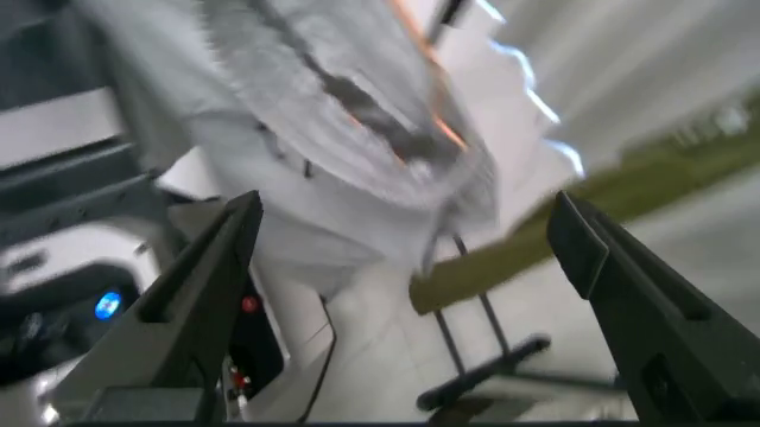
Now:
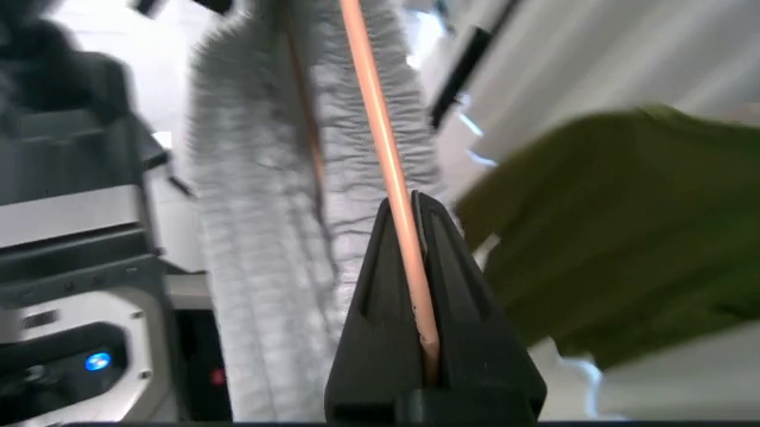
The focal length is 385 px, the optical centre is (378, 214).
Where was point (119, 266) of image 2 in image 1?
[109, 192]
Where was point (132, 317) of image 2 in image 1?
[137, 251]
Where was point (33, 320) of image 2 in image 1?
[19, 265]
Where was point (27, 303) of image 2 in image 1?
[7, 245]
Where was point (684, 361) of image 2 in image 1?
[736, 249]
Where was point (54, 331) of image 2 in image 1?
[45, 274]
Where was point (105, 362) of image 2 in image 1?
[115, 305]
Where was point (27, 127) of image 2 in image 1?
out of view
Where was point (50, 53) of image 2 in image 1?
out of view
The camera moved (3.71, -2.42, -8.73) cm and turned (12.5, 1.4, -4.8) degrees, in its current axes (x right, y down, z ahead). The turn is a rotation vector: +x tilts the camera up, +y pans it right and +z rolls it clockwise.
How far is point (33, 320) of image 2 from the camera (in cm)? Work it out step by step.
In image 1: (19, 265)
Lens distortion: too large to triangulate
Estimated depth ≈ 36.7 cm
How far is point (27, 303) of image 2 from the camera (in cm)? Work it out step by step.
In image 1: (7, 245)
Lens distortion: too large to triangulate
Estimated depth ≈ 38.2 cm
